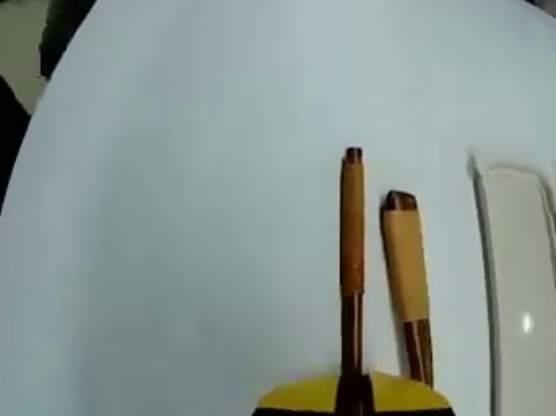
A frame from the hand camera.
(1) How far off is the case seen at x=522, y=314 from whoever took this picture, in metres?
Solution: 0.130 m
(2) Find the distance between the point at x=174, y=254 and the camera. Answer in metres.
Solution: 0.127 m
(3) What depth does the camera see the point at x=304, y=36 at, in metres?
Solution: 0.174 m
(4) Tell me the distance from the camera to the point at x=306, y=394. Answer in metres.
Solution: 0.092 m
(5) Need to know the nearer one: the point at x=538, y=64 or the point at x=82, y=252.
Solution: the point at x=82, y=252
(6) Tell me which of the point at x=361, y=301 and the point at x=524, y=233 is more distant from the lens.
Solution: the point at x=524, y=233
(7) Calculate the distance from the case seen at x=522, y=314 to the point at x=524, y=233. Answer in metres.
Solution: 0.044 m
